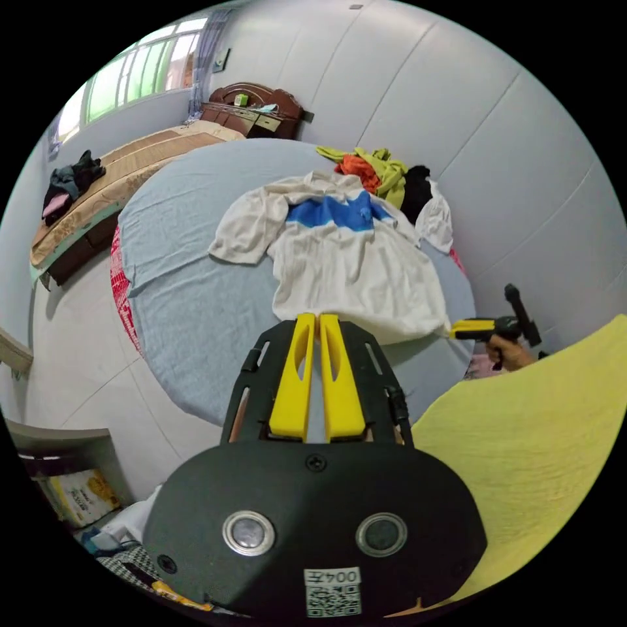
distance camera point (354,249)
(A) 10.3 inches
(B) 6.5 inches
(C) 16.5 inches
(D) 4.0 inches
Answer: (C) 16.5 inches
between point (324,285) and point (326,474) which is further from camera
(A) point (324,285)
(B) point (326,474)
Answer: (A) point (324,285)
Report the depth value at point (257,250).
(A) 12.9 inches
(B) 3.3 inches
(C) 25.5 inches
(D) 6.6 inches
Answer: (A) 12.9 inches
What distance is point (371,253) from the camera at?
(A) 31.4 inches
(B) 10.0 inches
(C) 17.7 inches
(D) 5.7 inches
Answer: (C) 17.7 inches
